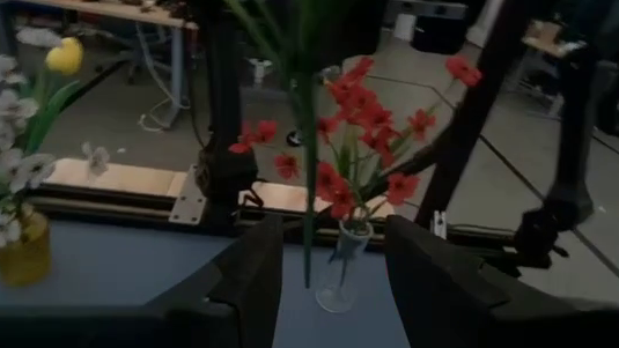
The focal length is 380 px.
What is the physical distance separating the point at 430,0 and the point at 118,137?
263.3cm

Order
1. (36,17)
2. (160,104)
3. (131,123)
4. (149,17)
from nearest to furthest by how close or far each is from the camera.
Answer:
(149,17) < (131,123) < (160,104) < (36,17)

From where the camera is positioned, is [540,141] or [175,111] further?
[540,141]

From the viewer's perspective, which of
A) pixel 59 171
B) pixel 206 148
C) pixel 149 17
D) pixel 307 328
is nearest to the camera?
pixel 307 328

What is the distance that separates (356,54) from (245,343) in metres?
0.212

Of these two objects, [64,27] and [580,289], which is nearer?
[580,289]

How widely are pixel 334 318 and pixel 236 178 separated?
262mm

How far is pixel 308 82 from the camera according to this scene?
20.3 cm

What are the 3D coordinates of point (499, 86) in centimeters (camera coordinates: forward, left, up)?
(53.0, -26.9, 12.5)

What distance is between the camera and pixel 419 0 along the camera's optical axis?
9.10 inches

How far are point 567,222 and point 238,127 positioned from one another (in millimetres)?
603

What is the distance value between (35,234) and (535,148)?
406.2 centimetres

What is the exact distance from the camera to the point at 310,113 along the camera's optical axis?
0.214 metres

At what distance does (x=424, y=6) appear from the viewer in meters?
0.233

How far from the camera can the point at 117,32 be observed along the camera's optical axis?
3.228 m

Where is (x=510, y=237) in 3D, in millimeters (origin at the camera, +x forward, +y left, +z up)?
(766, -410, -130)

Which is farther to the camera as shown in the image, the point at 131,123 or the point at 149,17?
the point at 131,123

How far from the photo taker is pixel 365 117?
14.43 inches

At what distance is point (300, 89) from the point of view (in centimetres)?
20.6

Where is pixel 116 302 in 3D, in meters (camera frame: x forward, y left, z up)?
(0.499, 0.260, -0.173)

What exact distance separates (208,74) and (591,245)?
9.194 feet

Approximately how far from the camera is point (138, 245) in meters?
0.592

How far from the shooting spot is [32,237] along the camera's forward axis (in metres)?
0.479
